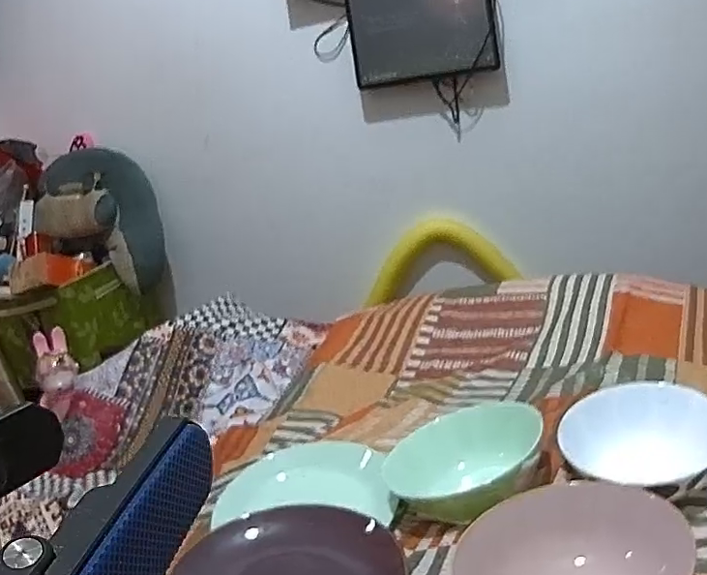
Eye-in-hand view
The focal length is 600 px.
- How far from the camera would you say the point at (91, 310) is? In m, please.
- 1.648 m.
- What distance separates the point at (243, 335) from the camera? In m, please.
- It's roughly 1.162 m from the lens.
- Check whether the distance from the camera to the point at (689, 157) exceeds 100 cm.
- yep
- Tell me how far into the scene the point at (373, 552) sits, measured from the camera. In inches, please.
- 16.9 in from the camera.
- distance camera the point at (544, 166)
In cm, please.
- Maybe 156.1 cm.
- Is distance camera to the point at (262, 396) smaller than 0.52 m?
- nope
